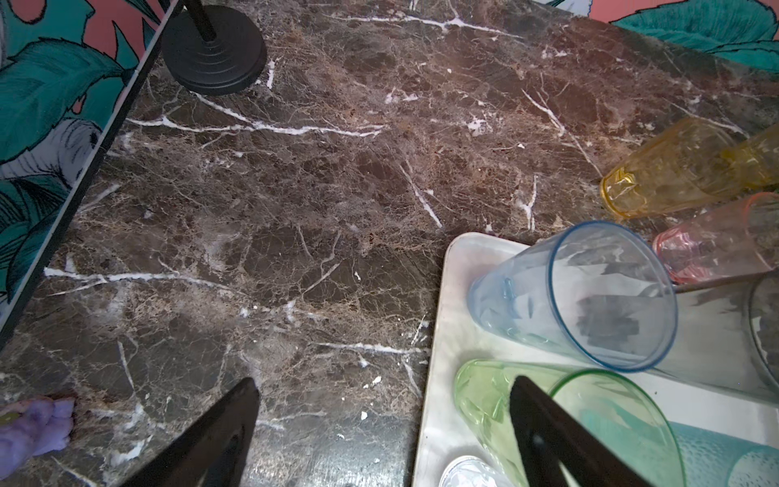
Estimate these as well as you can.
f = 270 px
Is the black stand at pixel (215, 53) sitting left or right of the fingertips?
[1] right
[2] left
[2] left
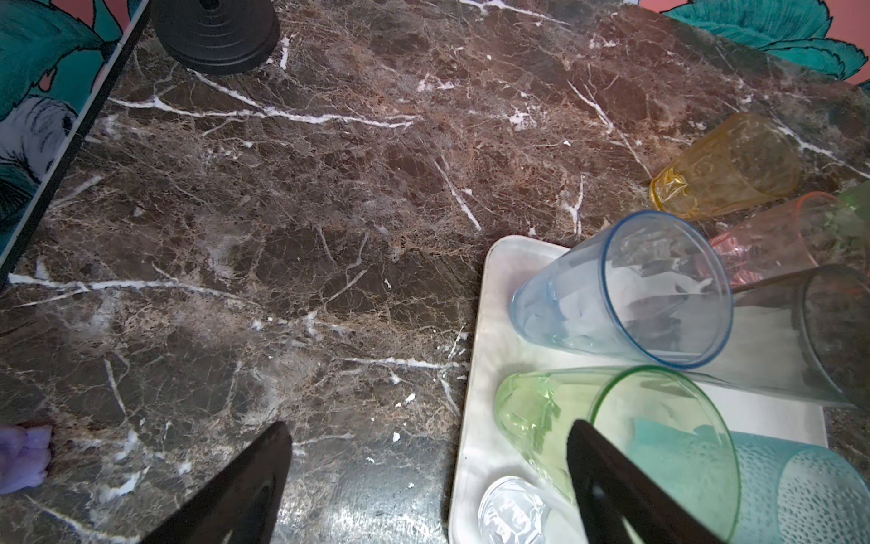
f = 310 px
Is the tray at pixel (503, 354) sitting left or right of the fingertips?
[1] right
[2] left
[1] right
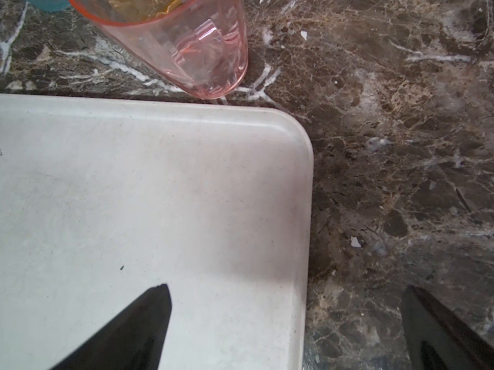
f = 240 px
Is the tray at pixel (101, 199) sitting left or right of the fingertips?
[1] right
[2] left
[2] left
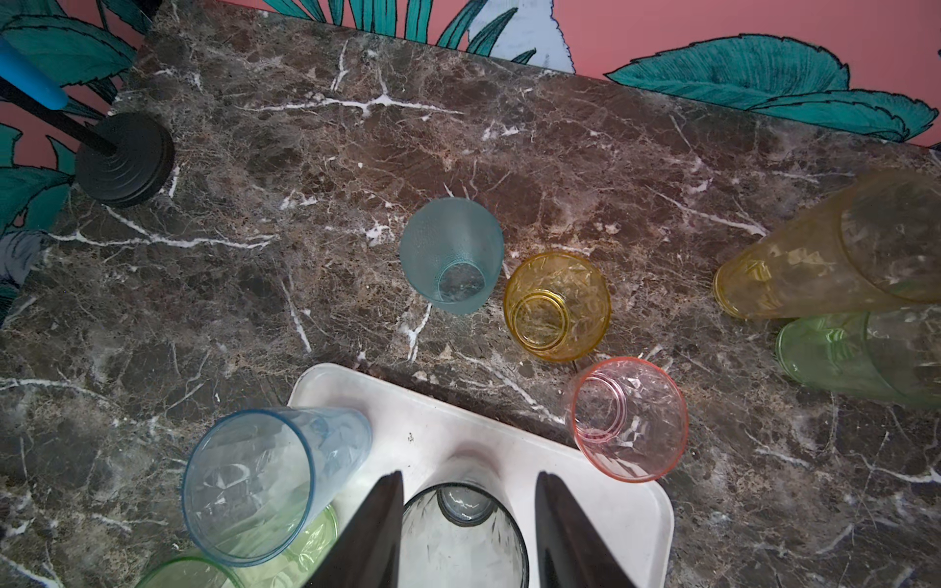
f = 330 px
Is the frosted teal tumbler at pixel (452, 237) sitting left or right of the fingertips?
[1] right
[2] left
[2] left
